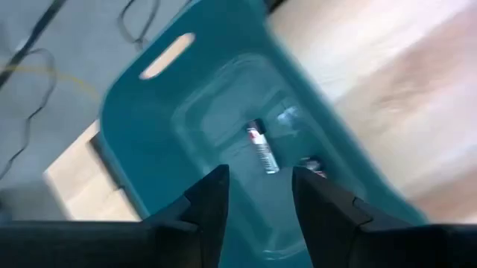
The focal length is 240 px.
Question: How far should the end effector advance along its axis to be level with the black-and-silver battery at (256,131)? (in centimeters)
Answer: 10.9

